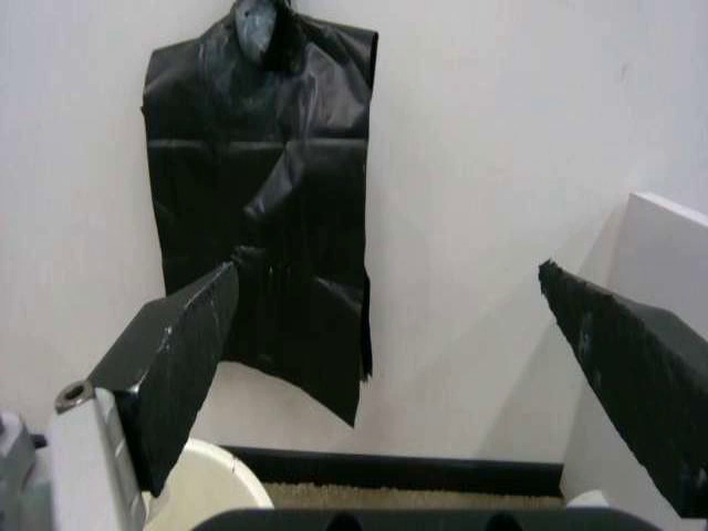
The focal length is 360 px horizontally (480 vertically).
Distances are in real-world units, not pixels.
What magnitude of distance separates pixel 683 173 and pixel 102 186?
79.9cm

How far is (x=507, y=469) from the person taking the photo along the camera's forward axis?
2.072 ft

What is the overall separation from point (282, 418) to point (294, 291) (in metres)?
0.23

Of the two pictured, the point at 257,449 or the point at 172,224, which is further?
the point at 257,449

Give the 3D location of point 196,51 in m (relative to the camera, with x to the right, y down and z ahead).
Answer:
(-0.181, -0.192, 0.421)

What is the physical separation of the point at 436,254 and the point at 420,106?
0.515ft

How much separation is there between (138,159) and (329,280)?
29.7cm

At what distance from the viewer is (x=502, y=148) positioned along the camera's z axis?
481 mm

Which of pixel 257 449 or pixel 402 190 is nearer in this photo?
pixel 402 190

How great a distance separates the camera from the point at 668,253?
16.45 inches

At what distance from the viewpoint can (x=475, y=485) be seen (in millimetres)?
641

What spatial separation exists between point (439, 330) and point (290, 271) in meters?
0.25

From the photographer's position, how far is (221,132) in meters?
0.44

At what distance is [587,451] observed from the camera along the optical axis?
0.56 metres

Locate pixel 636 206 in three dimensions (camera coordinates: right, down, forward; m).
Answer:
(0.383, -0.063, 0.477)

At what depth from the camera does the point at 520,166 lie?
487 mm

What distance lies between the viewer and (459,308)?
1.794ft

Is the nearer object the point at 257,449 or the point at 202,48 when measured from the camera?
the point at 202,48

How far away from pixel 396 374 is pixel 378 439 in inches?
4.07

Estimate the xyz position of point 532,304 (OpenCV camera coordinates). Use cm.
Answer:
(27.5, 4.0, 54.1)

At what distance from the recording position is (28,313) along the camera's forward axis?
0.56 meters
